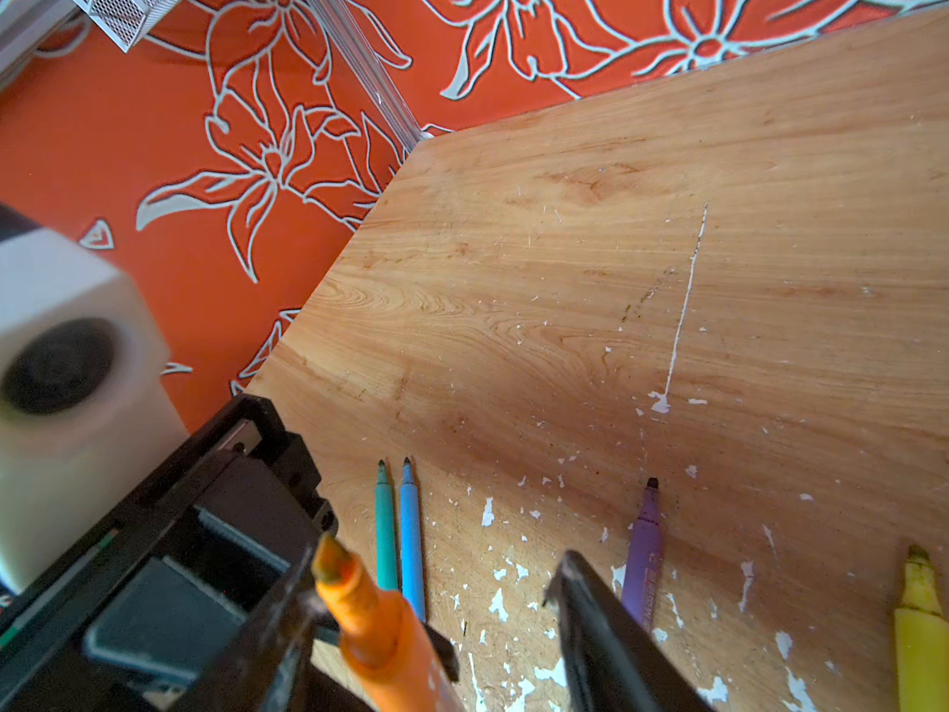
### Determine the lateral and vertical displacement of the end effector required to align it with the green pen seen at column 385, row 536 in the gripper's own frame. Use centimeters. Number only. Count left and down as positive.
4.0, 18.7

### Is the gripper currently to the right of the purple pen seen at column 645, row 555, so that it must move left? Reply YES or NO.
NO

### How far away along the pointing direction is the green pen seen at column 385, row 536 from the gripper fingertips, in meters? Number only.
0.161

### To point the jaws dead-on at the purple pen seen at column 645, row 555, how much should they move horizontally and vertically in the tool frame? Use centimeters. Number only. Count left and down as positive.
-11.5, 10.7

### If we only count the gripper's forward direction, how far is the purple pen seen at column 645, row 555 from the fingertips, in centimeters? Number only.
8.3

